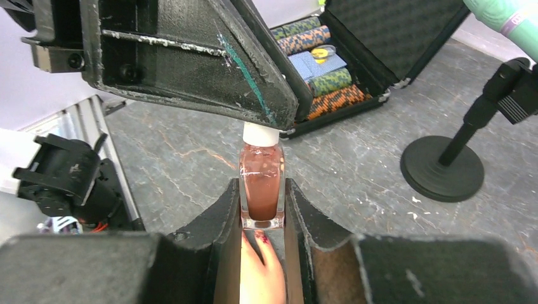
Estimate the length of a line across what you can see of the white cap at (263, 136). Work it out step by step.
Actual size ≈ 1.6 cm
Edge pixels: (244, 132), (278, 140)
Size in pixels = √((278 − 244)² + (140 − 132)²) = 35 px
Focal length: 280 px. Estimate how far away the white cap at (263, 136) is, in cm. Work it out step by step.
Depth = focal length × actual size / size in pixels = 280 × 1.6 / 35 = 12.8 cm
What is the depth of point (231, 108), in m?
0.111
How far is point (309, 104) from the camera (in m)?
0.121
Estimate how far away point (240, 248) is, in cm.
11.3
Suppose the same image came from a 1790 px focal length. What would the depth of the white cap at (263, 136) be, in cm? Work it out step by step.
Depth = focal length × actual size / size in pixels = 1790 × 1.6 / 35 = 81.8 cm
